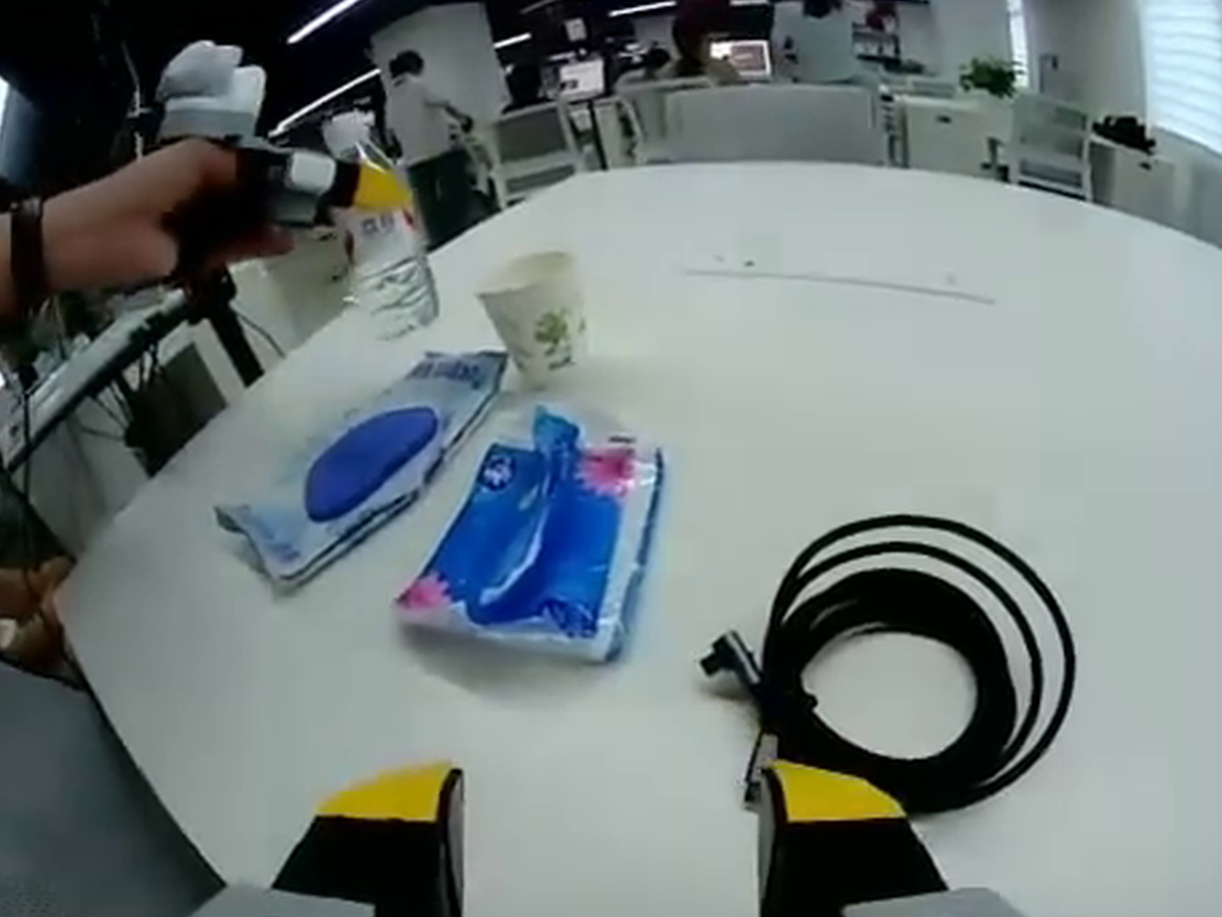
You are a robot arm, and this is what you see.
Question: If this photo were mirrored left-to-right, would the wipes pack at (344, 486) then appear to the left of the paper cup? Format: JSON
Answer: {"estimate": "no"}

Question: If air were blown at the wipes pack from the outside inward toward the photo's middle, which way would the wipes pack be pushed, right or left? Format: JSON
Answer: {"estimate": "right"}

